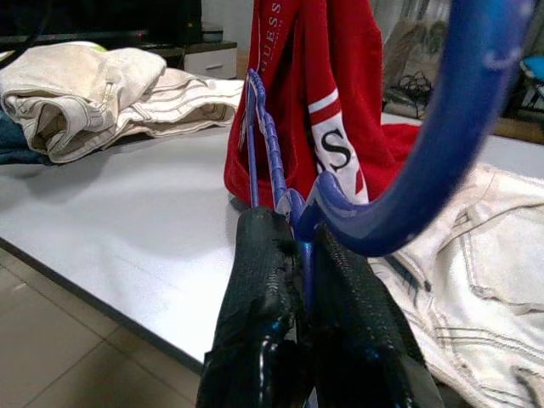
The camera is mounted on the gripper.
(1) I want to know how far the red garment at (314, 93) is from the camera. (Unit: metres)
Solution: 0.271
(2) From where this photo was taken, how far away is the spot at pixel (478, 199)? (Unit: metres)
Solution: 0.333
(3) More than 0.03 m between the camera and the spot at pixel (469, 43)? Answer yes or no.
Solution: Yes.
